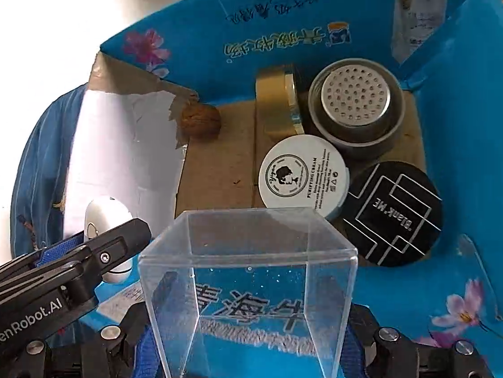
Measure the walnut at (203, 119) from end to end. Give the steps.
True size ~ 4.0 cm
Endpoints: (179, 120), (221, 119)
Apparent size = sqrt((221 - 179)**2 + (120 - 119)**2) = 42 px
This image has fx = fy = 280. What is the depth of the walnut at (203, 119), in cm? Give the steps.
Distance from the camera = focal length * true size / apparent size = 280 * 4.0 / 42 = 26.7 cm
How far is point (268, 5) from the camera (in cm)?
16.3
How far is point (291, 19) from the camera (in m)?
0.171
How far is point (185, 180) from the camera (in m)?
0.281
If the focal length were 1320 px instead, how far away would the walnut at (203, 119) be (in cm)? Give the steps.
Distance from the camera = focal length * true size / apparent size = 1320 * 4.0 / 42 = 125.7 cm
